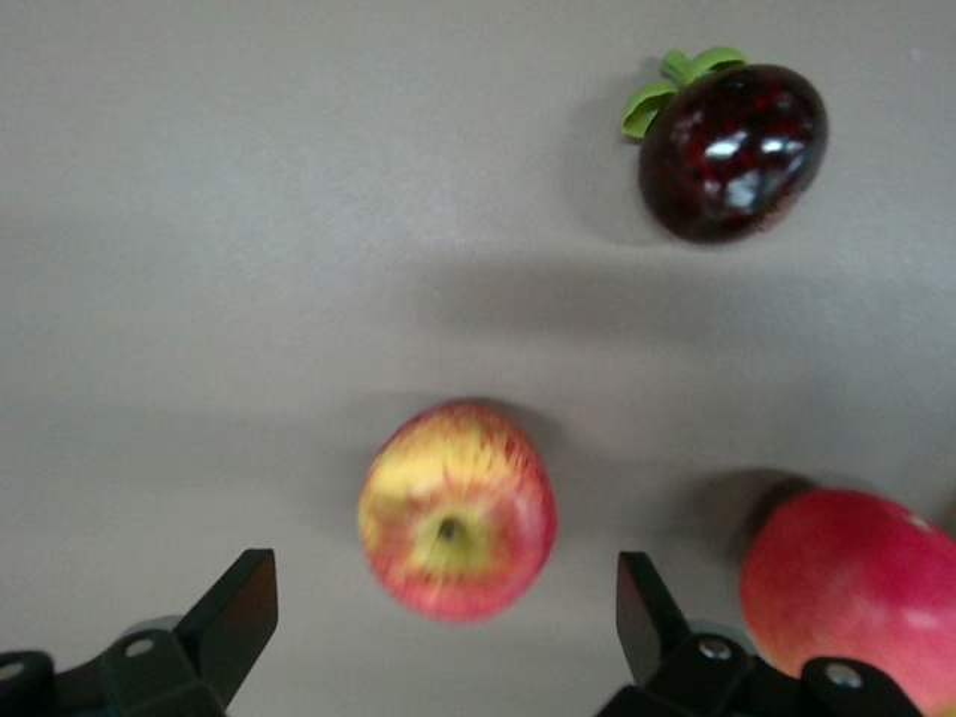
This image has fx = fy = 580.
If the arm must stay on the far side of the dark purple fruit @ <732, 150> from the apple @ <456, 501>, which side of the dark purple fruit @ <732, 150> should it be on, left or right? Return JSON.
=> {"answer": "right"}
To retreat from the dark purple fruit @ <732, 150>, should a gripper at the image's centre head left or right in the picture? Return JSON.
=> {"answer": "left"}
